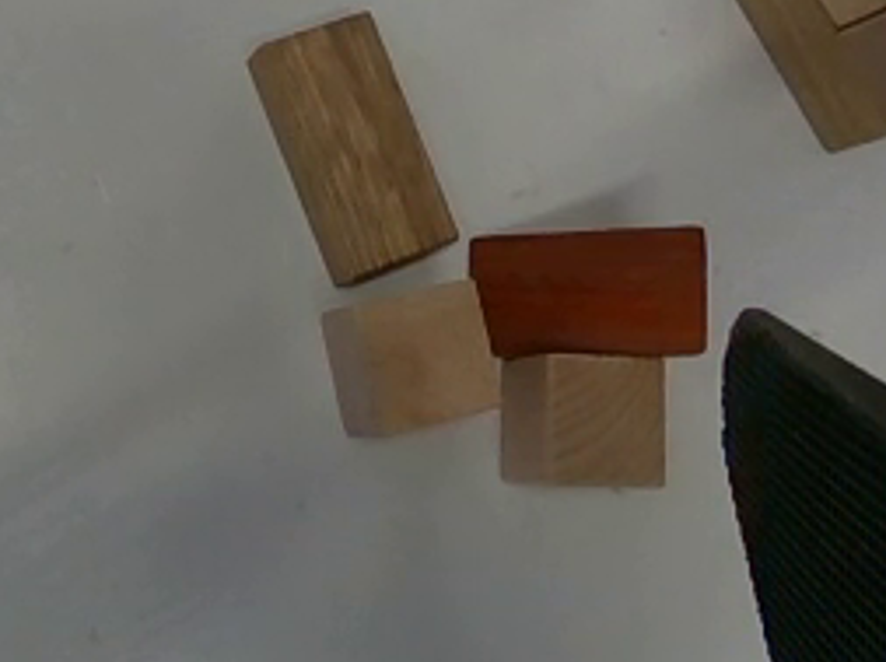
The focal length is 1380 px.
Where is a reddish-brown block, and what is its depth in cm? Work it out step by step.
Pixel: (625, 288)
Edge pixels: (587, 233), (590, 352)
Size in pixels = sqrt((590 - 587)^2 + (352 - 233)^2) = 119 px
True size ≈ 2.8 cm
Distance = focal length * true size / size in pixels = 1380 * 2.8 / 119 = 32.5 cm
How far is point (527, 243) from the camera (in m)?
0.335
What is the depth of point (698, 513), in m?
0.347
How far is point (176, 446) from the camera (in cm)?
31.4
